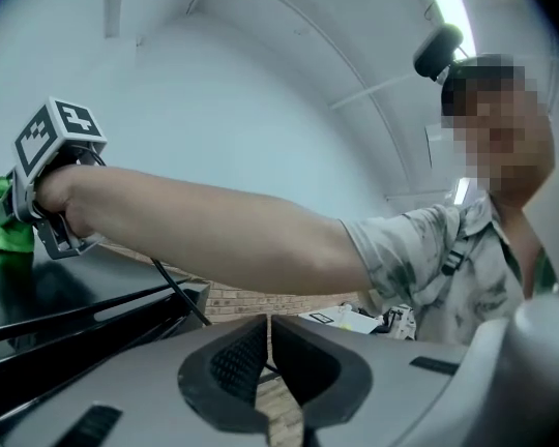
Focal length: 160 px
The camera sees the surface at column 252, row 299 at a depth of 3.5 ft.
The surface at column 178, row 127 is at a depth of 2.2 ft.
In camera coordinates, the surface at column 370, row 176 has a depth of 7.7 ft.
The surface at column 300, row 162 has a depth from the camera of 4.2 ft.
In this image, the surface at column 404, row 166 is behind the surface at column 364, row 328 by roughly 3.5 ft.
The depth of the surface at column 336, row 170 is 5.5 ft.
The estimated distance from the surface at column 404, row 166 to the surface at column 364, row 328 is 8.6 ft.
